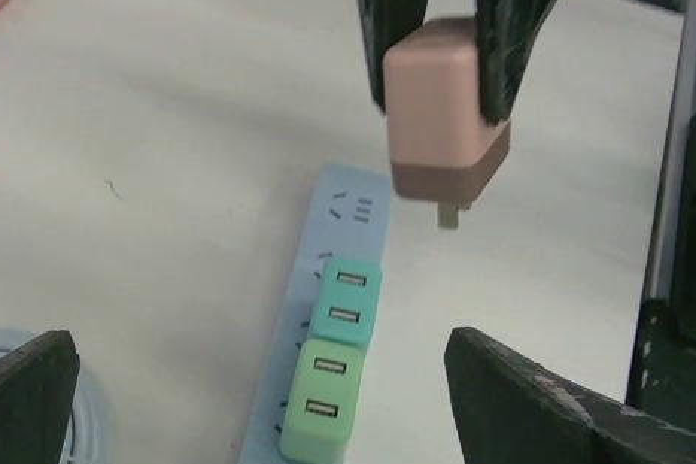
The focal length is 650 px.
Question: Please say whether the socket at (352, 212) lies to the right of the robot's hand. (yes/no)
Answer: yes

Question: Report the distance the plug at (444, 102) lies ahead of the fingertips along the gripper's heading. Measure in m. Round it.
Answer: About 0.06 meters along the axis.

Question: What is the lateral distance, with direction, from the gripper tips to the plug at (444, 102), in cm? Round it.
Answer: I'd say 5 centimeters to the right.

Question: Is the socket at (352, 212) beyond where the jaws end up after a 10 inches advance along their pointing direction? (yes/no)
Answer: no

